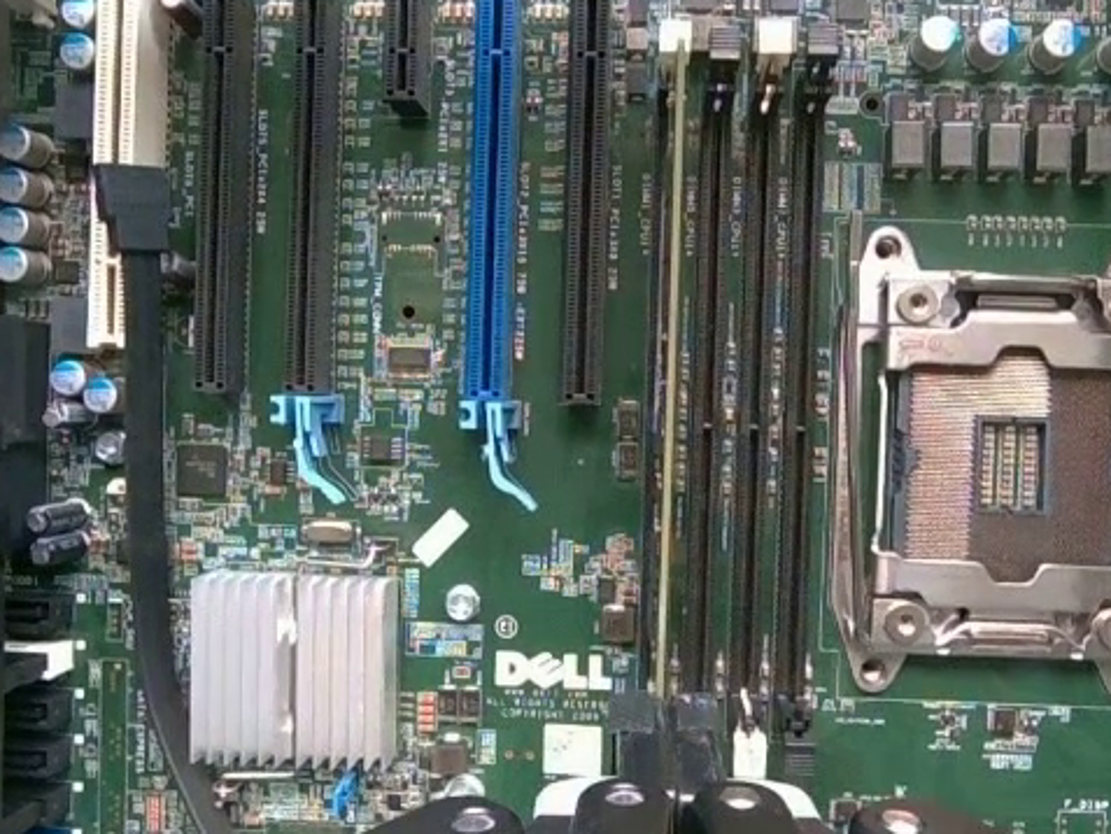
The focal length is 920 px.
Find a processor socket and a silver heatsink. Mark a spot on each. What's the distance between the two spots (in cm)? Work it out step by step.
Processor socket: at (1012, 404), depth ≈ 20.1 cm
Silver heatsink: at (292, 648), depth ≈ 20.3 cm
Offset across the image ≈ 16.8 cm
Depth offset = 20.3 − 20.1 = 0.2 cm
Total distance = √(offset across the image² + depth offset²) = √(16.8² + 0.2²) = 16.8 cm
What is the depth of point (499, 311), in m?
0.20
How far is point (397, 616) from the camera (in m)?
0.21
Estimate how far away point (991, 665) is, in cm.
20.4
